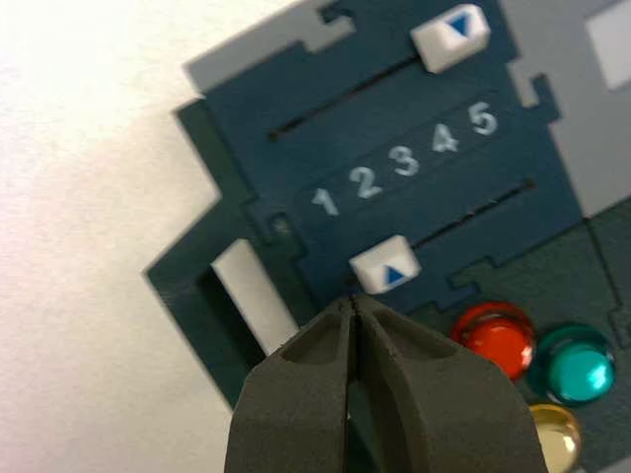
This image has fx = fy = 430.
the bottom slider at column 385, row 269 depth estimate (centimeters): 13.6
the spot at column 170, row 370 depth value (centimeters): 25.0
est. distance the bottom slider at column 385, row 269 to the twin white slider at column 451, row 33 (centimeters): 7.3
camera depth of the twin white slider at column 451, row 33 (centimeters): 12.3
